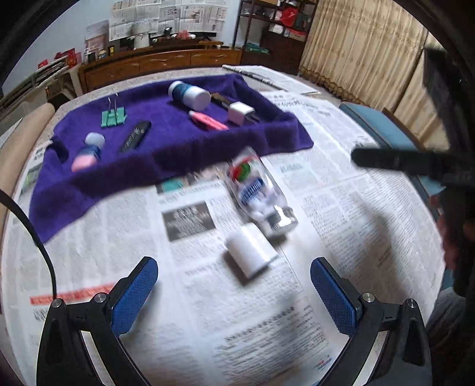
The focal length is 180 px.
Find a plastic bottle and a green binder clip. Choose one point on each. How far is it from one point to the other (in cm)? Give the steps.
Plastic bottle: pixel (256, 192), depth ≈ 14.4 cm
Green binder clip: pixel (114, 117), depth ≈ 21.0 cm
Gap across the image ≈ 23.6 cm
Depth gap = 21.0 − 14.4 = 6.6 cm
Total distance = √(gap across the image² + depth gap²) = √(23.6² + 6.6²) = 24.5 cm
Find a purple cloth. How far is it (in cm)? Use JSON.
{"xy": [175, 148], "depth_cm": 15.6}
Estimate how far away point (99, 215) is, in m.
0.141
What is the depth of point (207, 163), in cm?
18.6
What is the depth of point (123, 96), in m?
0.232
